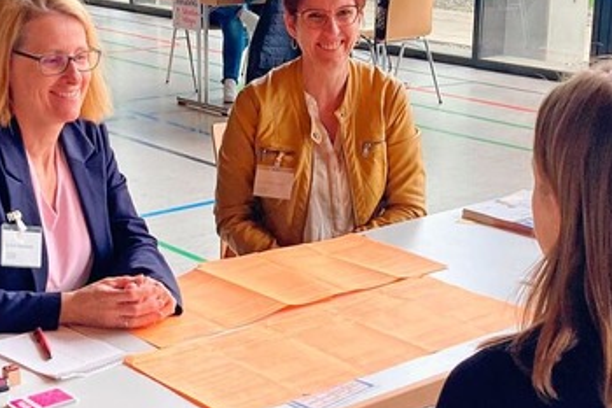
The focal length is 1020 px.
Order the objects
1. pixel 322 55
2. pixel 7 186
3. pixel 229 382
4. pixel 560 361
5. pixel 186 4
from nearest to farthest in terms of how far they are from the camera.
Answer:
pixel 560 361 < pixel 229 382 < pixel 7 186 < pixel 322 55 < pixel 186 4

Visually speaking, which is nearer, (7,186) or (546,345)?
(546,345)

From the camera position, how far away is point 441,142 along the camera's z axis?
5.85 m

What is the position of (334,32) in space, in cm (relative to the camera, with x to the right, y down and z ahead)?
(7, -43, 254)

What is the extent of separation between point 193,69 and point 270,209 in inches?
188

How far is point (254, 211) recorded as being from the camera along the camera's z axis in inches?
103

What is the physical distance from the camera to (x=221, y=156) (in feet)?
8.43

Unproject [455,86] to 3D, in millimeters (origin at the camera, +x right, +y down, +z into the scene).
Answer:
(1090, -855, 7404)

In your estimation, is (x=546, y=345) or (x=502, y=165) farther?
(x=502, y=165)

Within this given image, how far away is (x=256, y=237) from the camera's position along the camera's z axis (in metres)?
2.54

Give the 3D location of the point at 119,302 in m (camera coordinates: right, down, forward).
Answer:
(-0.32, 0.17, 1.77)

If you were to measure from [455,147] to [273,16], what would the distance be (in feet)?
4.13

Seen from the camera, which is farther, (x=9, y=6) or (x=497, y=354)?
(x=9, y=6)

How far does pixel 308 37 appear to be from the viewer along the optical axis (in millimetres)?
2550

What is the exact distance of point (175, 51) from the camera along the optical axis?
8855 mm

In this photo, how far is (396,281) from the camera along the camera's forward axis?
2.02 m

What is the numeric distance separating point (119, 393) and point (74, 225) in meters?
0.61

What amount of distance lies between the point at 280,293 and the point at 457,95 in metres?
5.38

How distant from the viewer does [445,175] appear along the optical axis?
5191mm

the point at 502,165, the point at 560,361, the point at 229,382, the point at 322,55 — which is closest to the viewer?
the point at 560,361

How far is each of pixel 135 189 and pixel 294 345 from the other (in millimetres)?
3366

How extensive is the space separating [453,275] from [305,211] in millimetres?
587

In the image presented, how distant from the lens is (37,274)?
1.94 meters
